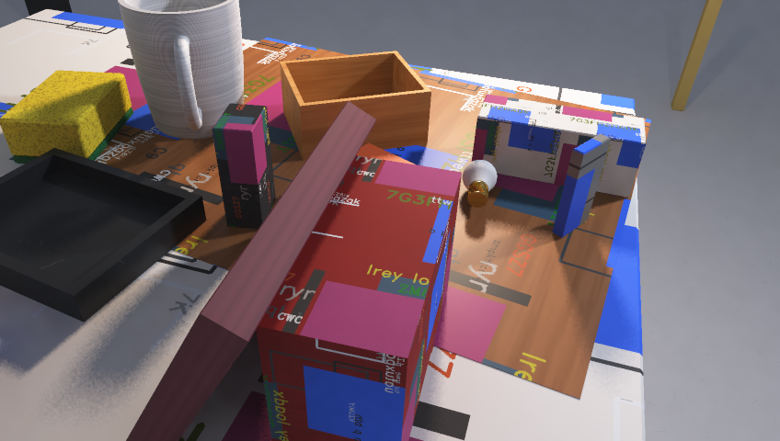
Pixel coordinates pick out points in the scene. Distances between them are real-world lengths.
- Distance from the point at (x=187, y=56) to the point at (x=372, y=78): 17 cm
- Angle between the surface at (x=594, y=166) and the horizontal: 90 degrees
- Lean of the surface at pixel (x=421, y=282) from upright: 90 degrees
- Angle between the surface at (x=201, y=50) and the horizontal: 88 degrees
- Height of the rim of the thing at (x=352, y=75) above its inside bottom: 4 cm
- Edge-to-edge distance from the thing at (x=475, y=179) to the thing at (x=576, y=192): 5 cm
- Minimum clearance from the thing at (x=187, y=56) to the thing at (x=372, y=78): 3 cm
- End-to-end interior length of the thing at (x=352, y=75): 9 cm
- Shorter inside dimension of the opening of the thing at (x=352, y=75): 8 cm
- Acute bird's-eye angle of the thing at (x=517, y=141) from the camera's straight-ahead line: 75 degrees
